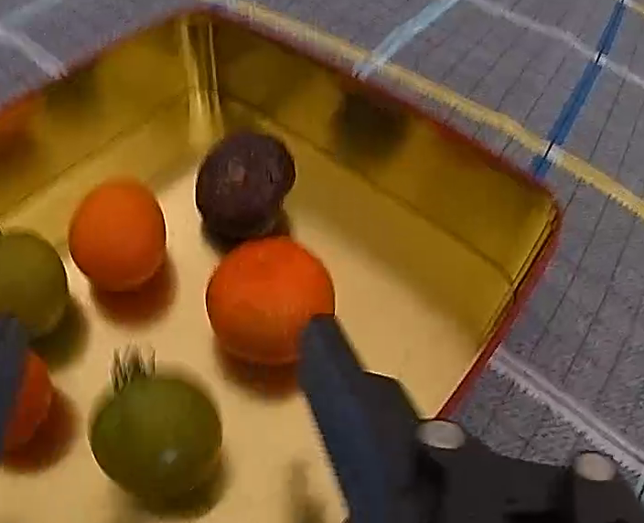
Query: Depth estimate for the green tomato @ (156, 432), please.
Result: Its depth is about 5.2 in.
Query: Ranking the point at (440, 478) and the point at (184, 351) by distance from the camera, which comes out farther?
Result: The point at (184, 351) is deeper.
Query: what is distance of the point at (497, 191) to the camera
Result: 7.2 in, roughly.
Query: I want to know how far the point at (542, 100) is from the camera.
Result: That's 10.8 in.
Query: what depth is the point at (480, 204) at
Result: That's 7.6 in.
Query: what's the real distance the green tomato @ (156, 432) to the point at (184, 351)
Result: Roughly 2.1 in.
